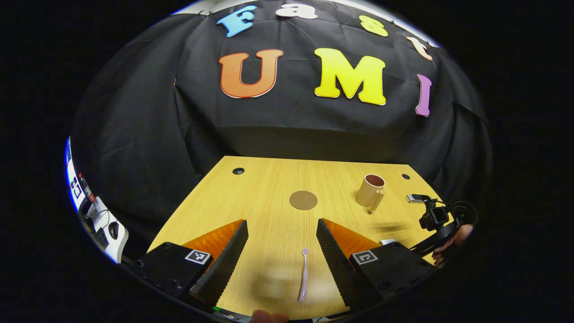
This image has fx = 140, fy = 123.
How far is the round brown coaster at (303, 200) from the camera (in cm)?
40.5
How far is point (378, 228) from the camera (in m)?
0.28
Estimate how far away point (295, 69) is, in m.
0.44
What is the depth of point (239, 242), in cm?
10.5
